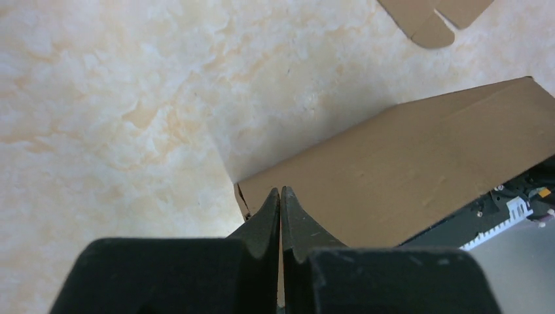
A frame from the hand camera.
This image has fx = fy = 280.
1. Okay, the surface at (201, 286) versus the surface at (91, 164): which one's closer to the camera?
the surface at (201, 286)
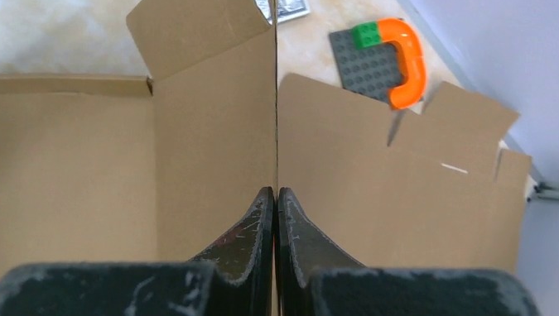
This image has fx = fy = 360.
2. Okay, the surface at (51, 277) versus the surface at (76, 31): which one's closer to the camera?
the surface at (51, 277)
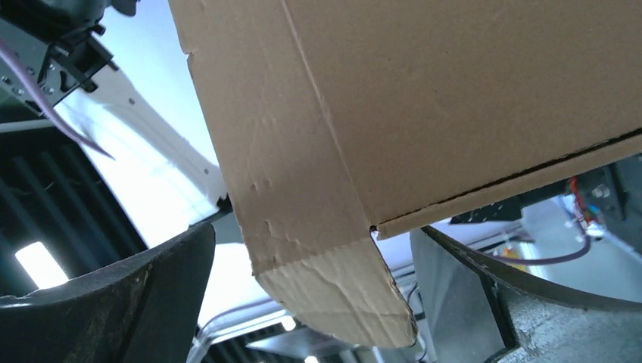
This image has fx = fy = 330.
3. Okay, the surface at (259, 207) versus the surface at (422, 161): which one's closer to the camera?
the surface at (422, 161)
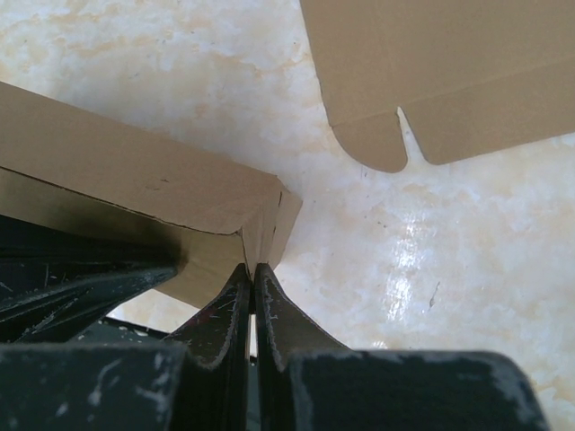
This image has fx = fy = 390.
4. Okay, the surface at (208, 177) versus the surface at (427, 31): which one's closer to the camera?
the surface at (208, 177)
